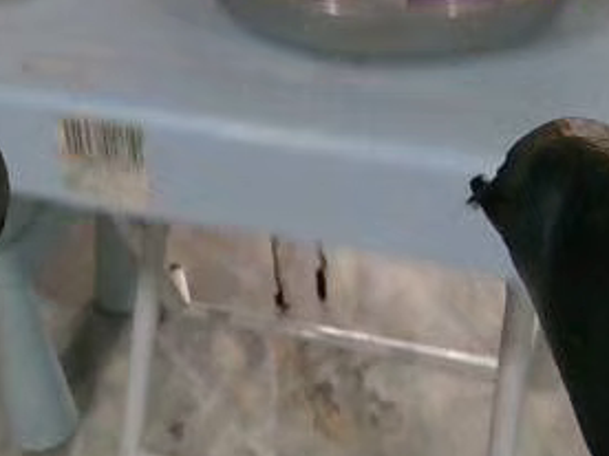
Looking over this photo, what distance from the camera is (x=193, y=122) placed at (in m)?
0.267

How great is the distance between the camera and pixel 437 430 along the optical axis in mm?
1065

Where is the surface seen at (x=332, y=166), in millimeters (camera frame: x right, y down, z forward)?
(7, -18, 260)

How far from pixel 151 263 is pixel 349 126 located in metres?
0.584

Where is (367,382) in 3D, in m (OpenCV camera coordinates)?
(0.069, 0.179, 1.115)

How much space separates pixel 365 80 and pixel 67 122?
0.095 meters

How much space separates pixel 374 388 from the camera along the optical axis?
1106 millimetres

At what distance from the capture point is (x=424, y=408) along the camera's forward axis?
3.561 ft

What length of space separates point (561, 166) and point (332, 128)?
171 mm

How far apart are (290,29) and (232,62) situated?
0.022 meters

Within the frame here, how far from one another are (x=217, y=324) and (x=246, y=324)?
0.038 m

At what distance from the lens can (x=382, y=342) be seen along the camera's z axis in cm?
115.7

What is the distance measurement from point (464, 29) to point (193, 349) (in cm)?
90.8

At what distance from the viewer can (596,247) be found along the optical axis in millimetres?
89

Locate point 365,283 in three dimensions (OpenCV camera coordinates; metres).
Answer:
(0.077, 0.071, 1.248)

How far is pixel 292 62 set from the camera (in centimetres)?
29.7

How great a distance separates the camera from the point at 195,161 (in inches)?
10.59

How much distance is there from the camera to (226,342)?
45.65 inches
